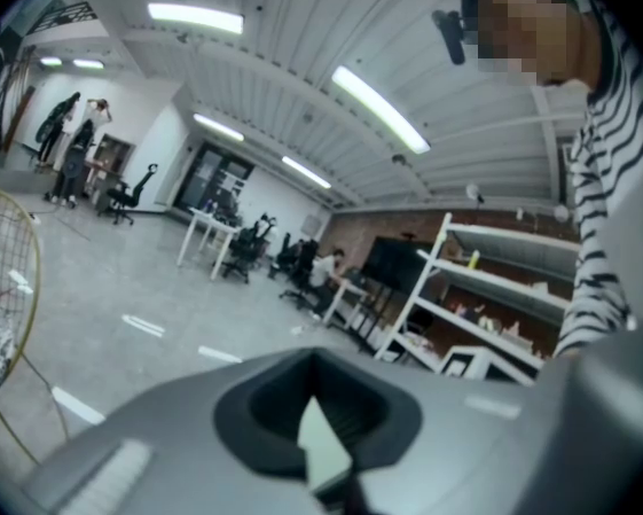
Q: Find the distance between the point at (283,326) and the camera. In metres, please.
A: It's about 1.906m away.
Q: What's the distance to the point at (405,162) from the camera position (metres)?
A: Roughly 1.864m.
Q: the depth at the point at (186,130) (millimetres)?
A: Depth: 2821mm.
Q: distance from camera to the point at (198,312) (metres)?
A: Estimated at 1.281m.
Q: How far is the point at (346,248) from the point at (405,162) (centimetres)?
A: Roughly 247.8cm in a straight line.
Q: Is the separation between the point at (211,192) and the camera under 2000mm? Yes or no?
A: No
